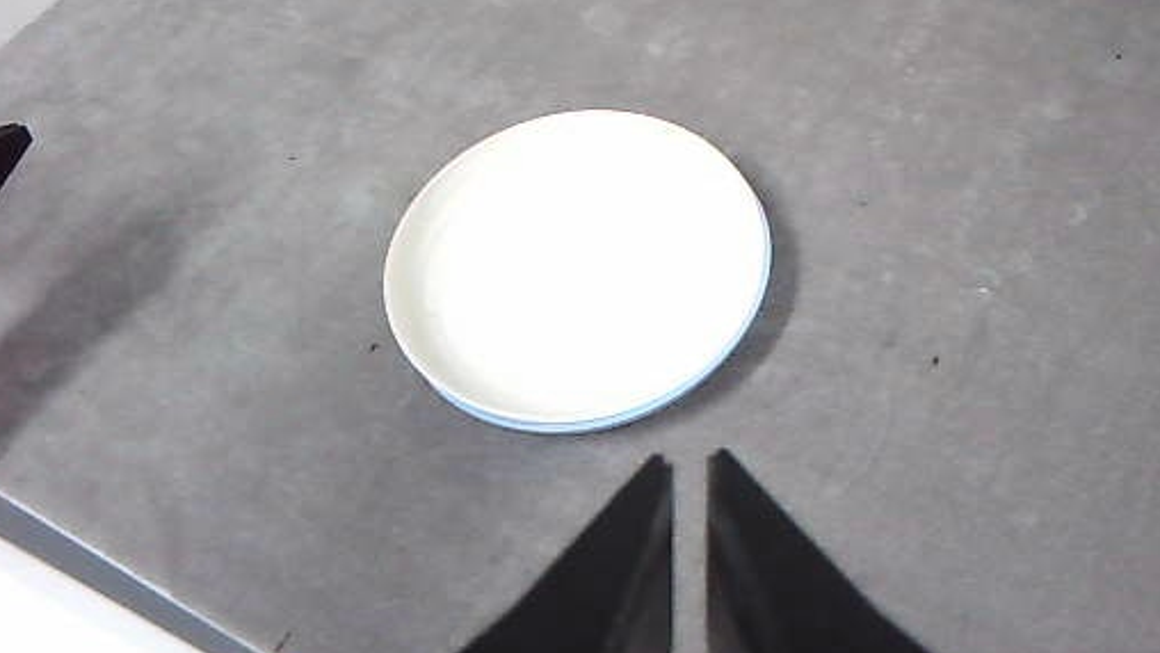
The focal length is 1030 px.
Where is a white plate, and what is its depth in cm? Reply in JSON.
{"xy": [578, 265], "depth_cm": 56.0}
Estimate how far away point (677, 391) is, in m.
0.497
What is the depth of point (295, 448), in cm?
53.3
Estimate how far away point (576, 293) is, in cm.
54.9
